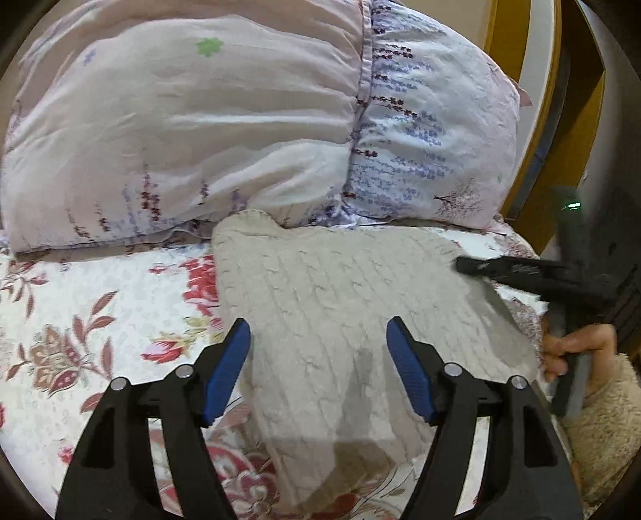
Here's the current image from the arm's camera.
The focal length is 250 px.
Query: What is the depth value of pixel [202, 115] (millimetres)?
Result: 174 millimeters
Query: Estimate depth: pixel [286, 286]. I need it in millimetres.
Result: 169 millimeters
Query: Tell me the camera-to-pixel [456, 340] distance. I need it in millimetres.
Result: 167 millimeters
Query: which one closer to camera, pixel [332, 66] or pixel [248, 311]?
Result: pixel [248, 311]
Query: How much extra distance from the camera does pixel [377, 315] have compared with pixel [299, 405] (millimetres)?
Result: 57 millimeters
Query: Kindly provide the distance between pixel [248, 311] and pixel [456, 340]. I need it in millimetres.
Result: 158 millimeters
